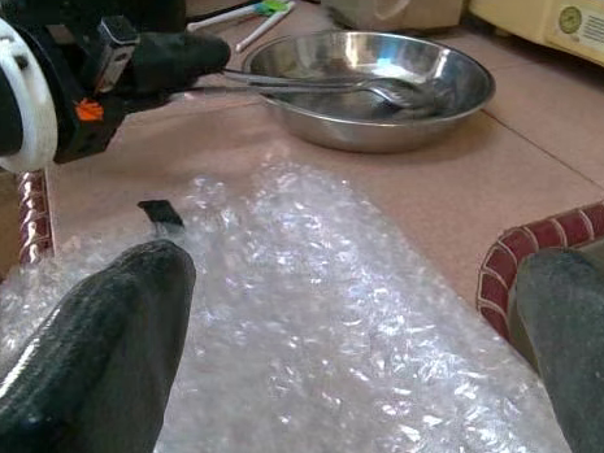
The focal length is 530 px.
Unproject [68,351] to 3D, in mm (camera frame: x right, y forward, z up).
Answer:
(-28, 64, -15)

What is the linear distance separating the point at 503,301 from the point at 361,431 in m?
0.12

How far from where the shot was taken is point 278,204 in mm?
209

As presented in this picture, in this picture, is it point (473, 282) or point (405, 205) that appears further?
point (405, 205)

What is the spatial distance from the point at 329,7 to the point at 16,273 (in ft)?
1.36

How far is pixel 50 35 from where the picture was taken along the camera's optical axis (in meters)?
0.23

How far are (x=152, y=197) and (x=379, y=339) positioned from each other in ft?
0.55

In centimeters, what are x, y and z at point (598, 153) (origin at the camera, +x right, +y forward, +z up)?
(18.9, 32.0, 4.7)

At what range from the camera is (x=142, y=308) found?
7.6cm

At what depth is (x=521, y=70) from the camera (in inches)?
16.76

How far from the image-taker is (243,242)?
0.20 meters

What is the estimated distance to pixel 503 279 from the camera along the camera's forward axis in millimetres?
231

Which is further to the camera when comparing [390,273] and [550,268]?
[390,273]

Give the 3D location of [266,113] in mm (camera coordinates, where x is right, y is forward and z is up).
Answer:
(-23, 357, 77)

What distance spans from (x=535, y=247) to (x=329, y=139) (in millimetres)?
132

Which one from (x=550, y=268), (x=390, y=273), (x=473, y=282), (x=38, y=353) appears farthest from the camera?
(x=473, y=282)

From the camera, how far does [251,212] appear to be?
0.690ft

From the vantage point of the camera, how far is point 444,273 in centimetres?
23.1

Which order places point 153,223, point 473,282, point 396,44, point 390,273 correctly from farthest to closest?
point 396,44 → point 153,223 → point 473,282 → point 390,273

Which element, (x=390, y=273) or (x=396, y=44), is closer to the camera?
(x=390, y=273)

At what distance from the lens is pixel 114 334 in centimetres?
6.8

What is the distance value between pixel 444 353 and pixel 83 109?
0.18m

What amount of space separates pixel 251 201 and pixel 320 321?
71mm
